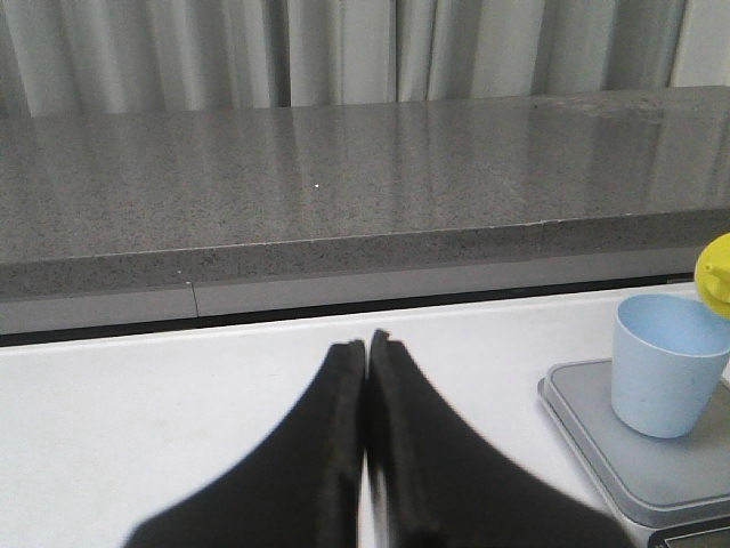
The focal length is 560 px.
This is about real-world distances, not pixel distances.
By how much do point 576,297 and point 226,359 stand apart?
1.275 ft

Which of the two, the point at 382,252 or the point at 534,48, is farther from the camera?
the point at 534,48

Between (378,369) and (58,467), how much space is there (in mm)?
422

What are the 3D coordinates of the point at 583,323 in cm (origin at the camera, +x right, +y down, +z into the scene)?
(22.8, 7.9, 59.1)

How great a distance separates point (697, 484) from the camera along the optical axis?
1.192ft

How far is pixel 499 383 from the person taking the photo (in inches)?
19.97

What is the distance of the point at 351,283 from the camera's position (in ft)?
1.96

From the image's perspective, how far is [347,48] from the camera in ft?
3.50

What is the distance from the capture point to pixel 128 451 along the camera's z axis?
44.1 centimetres

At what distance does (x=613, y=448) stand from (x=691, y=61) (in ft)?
3.47

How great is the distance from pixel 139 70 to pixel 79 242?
59.3 centimetres

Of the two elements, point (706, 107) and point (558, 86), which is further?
point (558, 86)

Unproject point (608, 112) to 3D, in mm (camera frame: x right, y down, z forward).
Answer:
(444, -249, 1032)

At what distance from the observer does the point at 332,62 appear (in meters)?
1.09

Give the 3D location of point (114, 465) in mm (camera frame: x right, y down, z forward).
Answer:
(-191, 165, 429)

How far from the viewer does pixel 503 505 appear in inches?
2.45

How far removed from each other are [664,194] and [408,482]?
0.69m

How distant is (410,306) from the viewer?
24.49 inches

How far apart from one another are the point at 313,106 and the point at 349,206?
20.90 inches

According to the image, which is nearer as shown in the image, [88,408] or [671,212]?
[88,408]

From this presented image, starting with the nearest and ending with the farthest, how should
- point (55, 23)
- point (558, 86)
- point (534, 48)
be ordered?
point (55, 23), point (534, 48), point (558, 86)

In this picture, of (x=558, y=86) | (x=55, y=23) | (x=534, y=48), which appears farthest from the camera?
(x=558, y=86)

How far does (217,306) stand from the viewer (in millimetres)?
583
